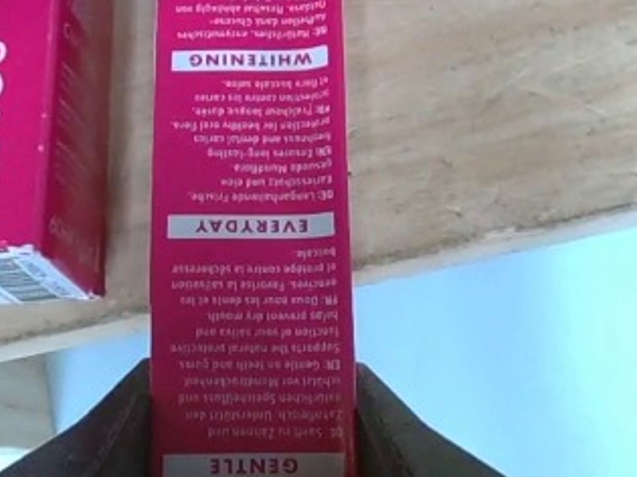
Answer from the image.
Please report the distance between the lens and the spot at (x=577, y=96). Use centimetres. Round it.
Roughly 17 cm from the viewpoint.

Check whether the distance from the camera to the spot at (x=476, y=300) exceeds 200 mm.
yes

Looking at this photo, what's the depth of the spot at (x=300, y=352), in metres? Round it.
0.12 m.

